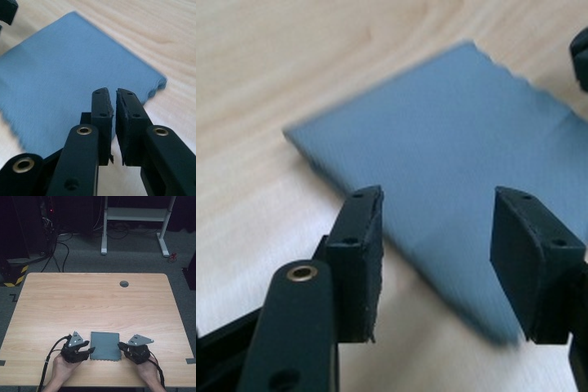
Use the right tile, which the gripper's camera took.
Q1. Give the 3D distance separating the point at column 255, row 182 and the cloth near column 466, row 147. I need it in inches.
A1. approximately 4 inches

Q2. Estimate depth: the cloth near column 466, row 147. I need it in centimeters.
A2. approximately 17 centimeters

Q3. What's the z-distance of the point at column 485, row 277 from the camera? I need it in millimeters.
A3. approximately 132 millimeters

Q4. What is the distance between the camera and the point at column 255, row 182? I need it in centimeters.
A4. approximately 15 centimeters

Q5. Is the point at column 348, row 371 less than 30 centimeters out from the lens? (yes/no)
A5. yes

